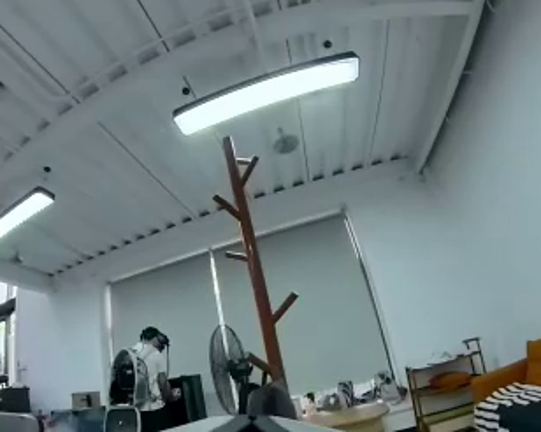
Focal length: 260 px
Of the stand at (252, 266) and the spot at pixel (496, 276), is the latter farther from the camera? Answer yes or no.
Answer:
yes
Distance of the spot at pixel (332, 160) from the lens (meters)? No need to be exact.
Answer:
2.95 meters
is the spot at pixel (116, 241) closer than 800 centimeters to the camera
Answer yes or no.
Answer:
yes
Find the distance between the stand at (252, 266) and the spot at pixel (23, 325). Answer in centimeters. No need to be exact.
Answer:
530 centimeters
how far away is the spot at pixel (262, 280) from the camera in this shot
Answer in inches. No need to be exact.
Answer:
24 inches
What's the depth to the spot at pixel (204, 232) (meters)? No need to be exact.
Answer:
3.27 meters
